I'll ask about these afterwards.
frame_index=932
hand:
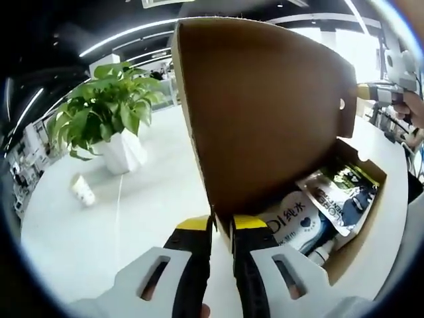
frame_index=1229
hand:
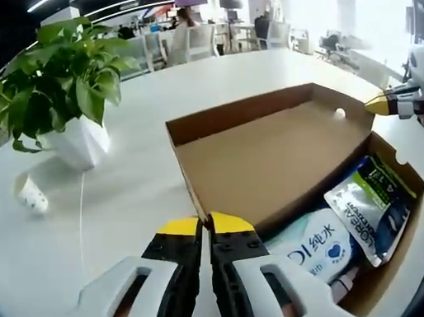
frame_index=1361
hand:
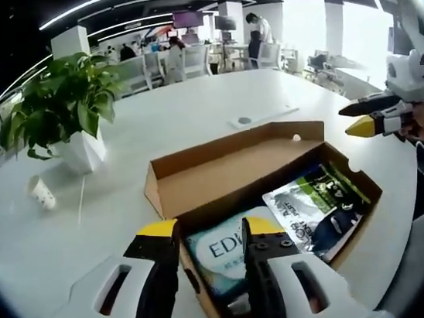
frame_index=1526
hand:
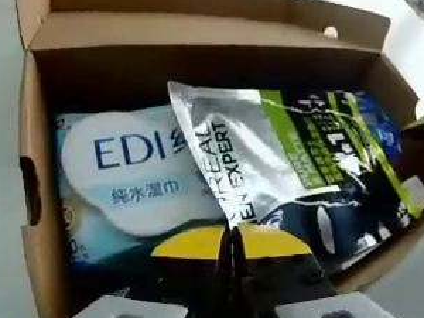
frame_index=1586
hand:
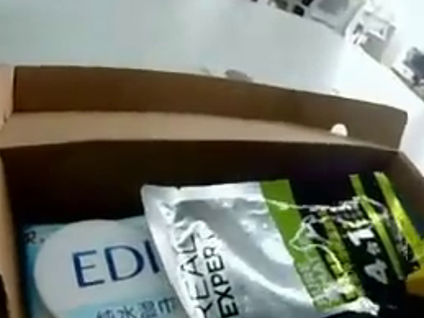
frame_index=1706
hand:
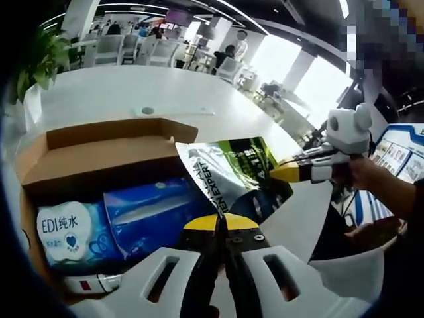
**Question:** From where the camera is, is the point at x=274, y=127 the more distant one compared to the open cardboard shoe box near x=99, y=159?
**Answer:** yes

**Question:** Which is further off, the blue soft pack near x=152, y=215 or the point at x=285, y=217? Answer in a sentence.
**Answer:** Between the blue soft pack near x=152, y=215 and the point at x=285, y=217, the greater distance from the camera belongs to the point at x=285, y=217.

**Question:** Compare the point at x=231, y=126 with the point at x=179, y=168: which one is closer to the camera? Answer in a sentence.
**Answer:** Depth-wise, of the point at x=231, y=126 and the point at x=179, y=168, the nearer is the point at x=179, y=168.

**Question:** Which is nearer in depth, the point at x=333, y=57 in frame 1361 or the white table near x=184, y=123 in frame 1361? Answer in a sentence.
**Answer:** Out of the point at x=333, y=57 in frame 1361 and the white table near x=184, y=123 in frame 1361, closest to the camera is the white table near x=184, y=123 in frame 1361.

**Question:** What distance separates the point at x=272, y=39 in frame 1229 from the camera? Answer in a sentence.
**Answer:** From the lens, the point at x=272, y=39 in frame 1229 is about 225.5 cm away.

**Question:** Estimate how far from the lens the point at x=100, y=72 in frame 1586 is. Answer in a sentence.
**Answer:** The point at x=100, y=72 in frame 1586 has a depth from the camera of 28.5 cm.

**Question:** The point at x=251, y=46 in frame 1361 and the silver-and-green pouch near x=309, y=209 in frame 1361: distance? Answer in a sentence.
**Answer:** Measured in 3D, the distance from the point at x=251, y=46 in frame 1361 to the silver-and-green pouch near x=309, y=209 in frame 1361 is 318.1 cm.

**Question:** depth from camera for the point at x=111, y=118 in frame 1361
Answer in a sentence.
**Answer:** The distance between the lens and the point at x=111, y=118 in frame 1361 is 33.9 cm.

